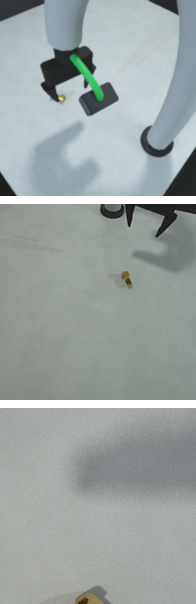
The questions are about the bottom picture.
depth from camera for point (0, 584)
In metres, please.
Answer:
0.236 m
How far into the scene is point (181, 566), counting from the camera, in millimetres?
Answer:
240 mm
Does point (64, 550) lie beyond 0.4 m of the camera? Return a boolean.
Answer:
false
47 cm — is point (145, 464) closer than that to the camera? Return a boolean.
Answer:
true
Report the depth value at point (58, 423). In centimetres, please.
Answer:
19.1 cm
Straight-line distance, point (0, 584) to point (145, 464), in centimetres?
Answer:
14.5 cm
